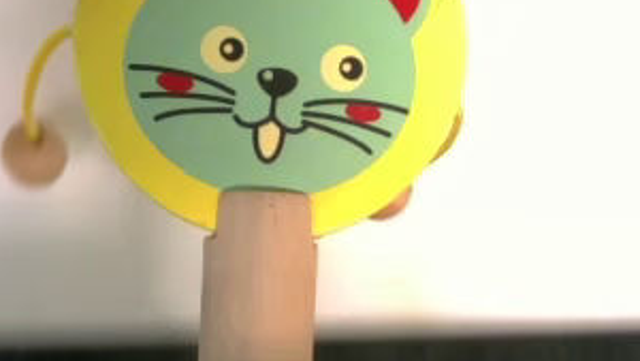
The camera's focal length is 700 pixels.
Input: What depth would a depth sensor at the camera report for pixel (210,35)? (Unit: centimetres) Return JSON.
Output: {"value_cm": 8}
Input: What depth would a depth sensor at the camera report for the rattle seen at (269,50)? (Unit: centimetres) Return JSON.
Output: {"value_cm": 8}
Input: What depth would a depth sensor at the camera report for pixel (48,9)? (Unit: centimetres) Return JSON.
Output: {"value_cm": 14}
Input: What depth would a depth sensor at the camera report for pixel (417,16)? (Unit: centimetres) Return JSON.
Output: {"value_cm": 9}
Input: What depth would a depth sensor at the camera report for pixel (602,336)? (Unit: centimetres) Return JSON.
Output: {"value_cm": 29}
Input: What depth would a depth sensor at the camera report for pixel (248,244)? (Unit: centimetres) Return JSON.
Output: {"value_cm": 8}
